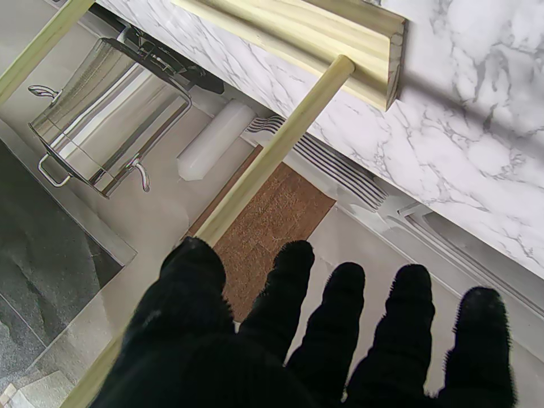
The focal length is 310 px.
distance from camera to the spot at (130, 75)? 25.6 inches
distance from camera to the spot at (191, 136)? 22.0 inches
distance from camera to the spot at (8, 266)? 21.9 inches
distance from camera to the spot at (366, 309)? 17.0 inches
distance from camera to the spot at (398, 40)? 7.1 inches
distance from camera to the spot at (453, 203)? 13.3 inches
